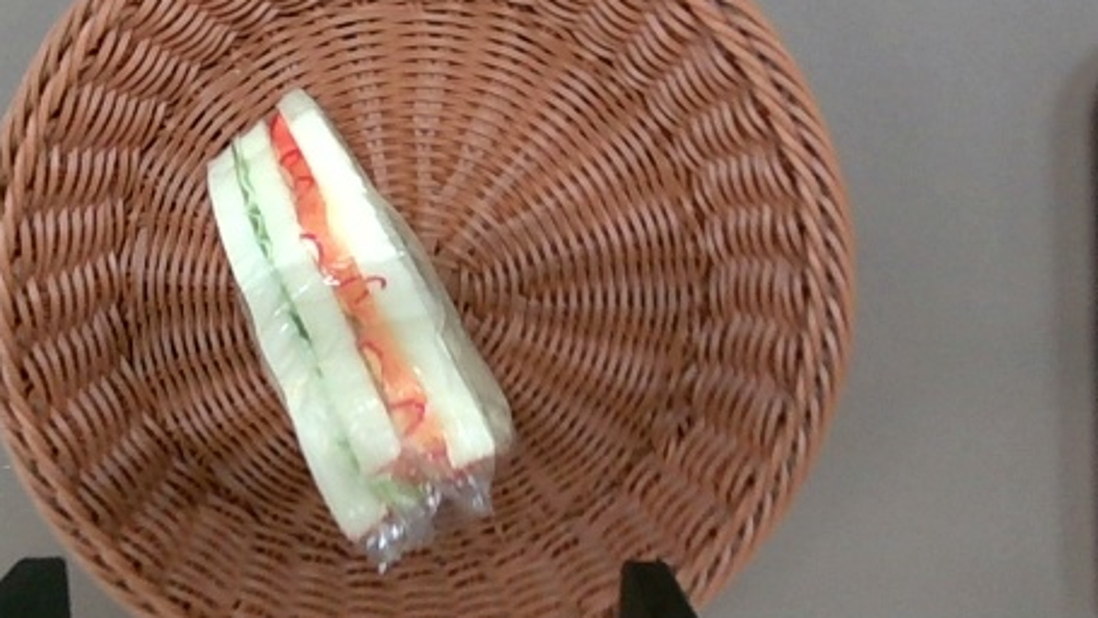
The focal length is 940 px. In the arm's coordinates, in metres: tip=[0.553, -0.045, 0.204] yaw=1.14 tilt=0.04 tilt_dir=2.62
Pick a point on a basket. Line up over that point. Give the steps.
Basket: at (657, 240)
Spot straight below the gripper: (372, 436)
Offset right in the picture ≈ 0.101 m
Offset up in the picture ≈ 0.041 m
Picture right, in the arm's axes = (cos(yaw), sin(yaw)) = (cos(1.14), sin(1.14)) = (0.418, 0.909)
Picture up, in the arm's axes = (-sin(yaw), cos(yaw)) = (-0.909, 0.418)
Move = offset right · picture right + offset up · picture up = 0.101 · (0.418, 0.909) + 0.041 · (-0.909, 0.418) = (0.005, 0.109) m
Goal = tip + move = (0.553, -0.045) + (0.005, 0.109) = (0.558, 0.064) m
Length of the move = √(0.005² + 0.109²) = 0.109 m
Lined up before moving (within 0.02 m)? 0.109 ≥ 0.02, so no
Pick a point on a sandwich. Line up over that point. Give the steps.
Sandwich: at (353, 327)
Spot straight below the gripper: (372, 436)
Offset right in the picture ≈ -0.006 m
Offset up in the picture ≈ 0.025 m
Picture right, in the arm's axes = (cos(yaw), sin(yaw)) = (cos(1.14), sin(1.14)) = (0.418, 0.909)
Picture up, in the arm's axes = (-sin(yaw), cos(yaw)) = (-0.909, 0.418)
Move = offset right · picture right + offset up · picture up = -0.006 · (0.418, 0.909) + 0.025 · (-0.909, 0.418) = (-0.025, 0.005) m
Goal = tip + move = (0.553, -0.045) + (-0.025, 0.005) = (0.528, -0.040) m
Length of the move = √((-0.025)² + 0.005²) = 0.025 m
Lined up before moving (within 0.02 m)? 0.025 ≥ 0.02, so no
